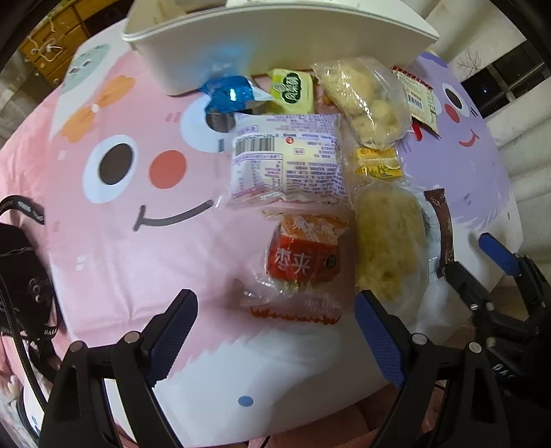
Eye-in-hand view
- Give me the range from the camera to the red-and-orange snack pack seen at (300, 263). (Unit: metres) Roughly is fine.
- 0.13 metres.
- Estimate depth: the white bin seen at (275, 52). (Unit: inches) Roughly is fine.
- 6 inches.
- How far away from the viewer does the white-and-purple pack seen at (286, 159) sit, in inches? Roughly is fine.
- 5 inches.
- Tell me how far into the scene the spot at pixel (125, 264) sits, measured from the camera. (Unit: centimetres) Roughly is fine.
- 14 centimetres.
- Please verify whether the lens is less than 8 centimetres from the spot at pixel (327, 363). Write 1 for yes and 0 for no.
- 0
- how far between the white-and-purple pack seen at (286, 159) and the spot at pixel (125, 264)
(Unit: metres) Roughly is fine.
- 0.15 metres.
